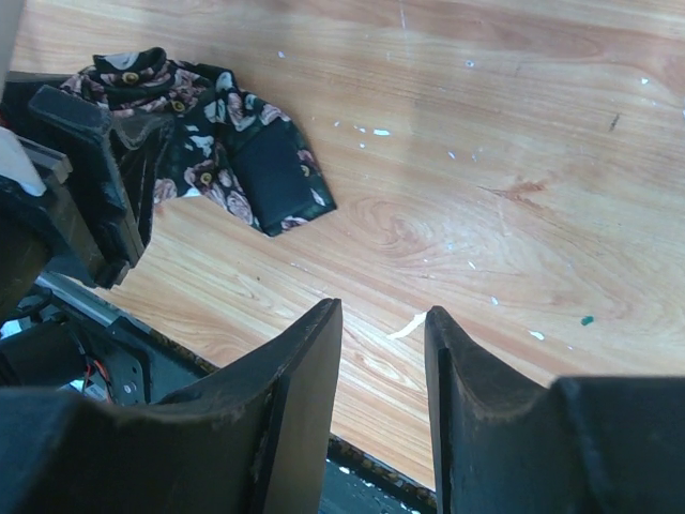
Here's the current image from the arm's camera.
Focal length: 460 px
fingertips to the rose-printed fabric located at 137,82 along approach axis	130 mm
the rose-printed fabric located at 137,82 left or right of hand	Left
